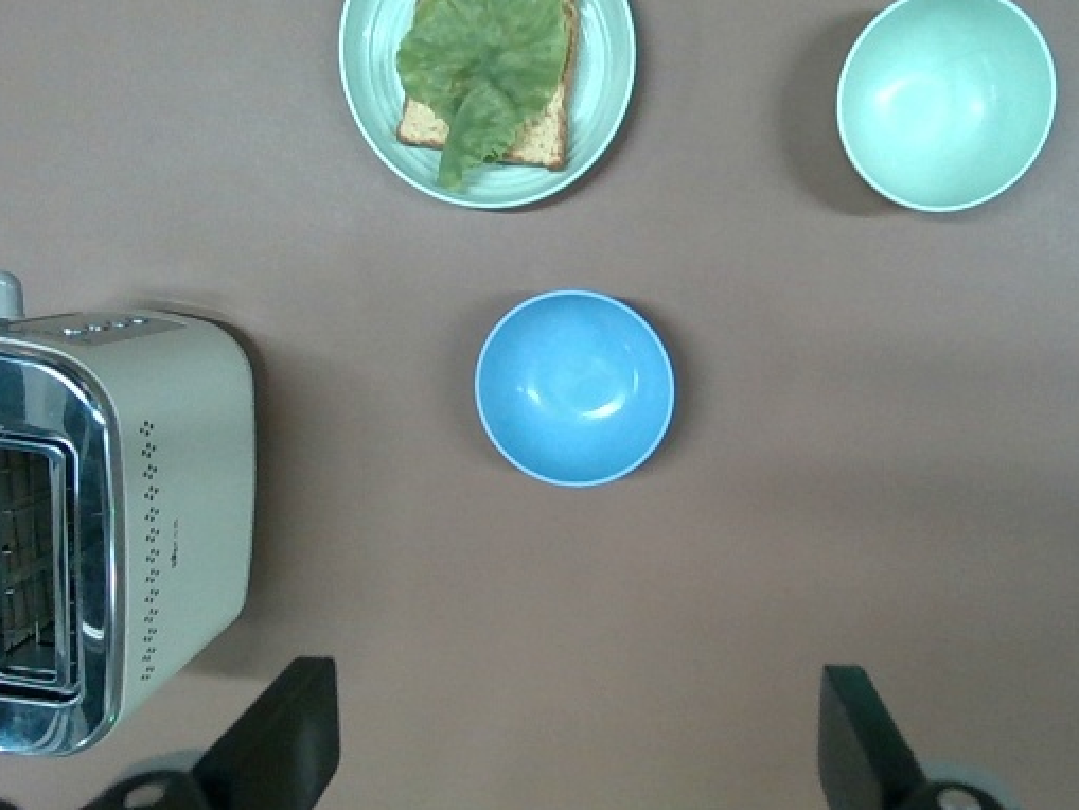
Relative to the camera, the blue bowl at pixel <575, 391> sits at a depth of 59.9 centimeters.
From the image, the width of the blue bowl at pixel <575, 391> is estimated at 13.6 centimeters.
